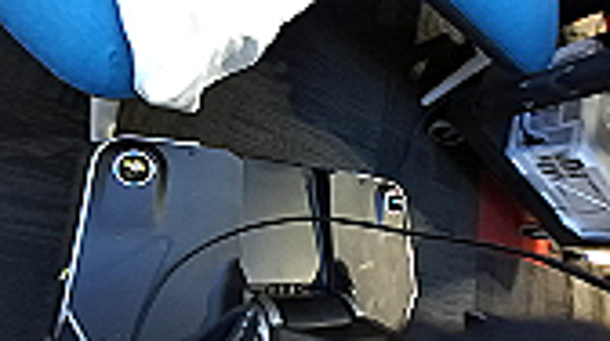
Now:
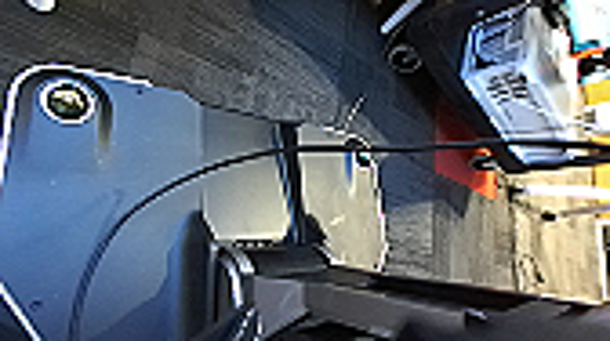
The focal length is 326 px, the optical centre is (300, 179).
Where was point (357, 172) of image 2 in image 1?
[387, 215]
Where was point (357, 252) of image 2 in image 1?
[385, 297]
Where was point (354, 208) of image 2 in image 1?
[383, 252]
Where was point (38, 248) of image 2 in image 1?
[105, 292]
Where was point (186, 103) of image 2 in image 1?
[231, 160]
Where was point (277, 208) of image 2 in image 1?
[308, 254]
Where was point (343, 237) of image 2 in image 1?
[370, 282]
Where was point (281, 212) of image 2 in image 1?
[311, 258]
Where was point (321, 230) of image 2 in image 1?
[349, 276]
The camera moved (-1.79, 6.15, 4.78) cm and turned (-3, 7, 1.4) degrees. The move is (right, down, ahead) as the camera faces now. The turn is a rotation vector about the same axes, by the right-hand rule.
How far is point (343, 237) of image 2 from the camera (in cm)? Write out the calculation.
Match in image 1: (370, 282)
Lens distortion: small
Without the rotation = (370, 282) rotated by (3, -7, -1.4) degrees = (331, 261)
Disparity in y = 261 − 237 = 24 px
Pixels from centre = 261 − 179 = 82 px
Depth = (focal length × move down − pixels from centre × move ahead) / disparity = (326 × 6.15 − 82 × 4.78) / 24 = (2004.9 − 391.96) / 24 = 1612.94 / 24 = 67.2 cm
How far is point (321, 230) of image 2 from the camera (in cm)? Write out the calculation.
Match in image 1: (349, 276)
Lens distortion: small
Without the rotation = (349, 276) rotated by (3, -7, -1.4) degrees = (310, 256)
Disparity in y = 256 − 230 = 26 px
Pixels from centre = 256 − 179 = 77 px
Depth = (focal length × move down − pixels from centre × move ahead) / disparity = (326 × 6.15 − 77 × 4.78) / 26 = (2004.9 − 368.06) / 26 = 1636.84 / 26 = 63.0 cm
